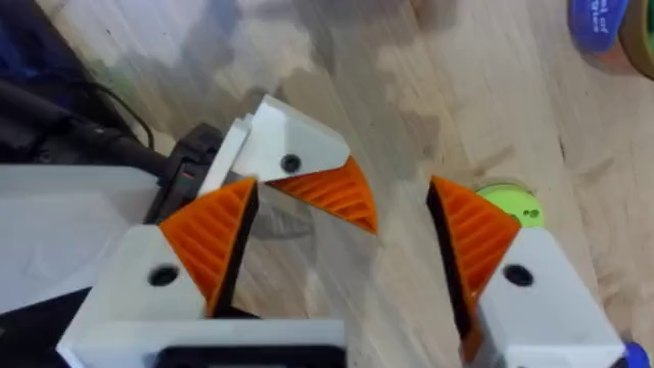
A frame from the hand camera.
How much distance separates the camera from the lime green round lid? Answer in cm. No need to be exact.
~39 centimetres.

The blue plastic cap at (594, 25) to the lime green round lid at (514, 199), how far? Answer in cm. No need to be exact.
~17 centimetres.

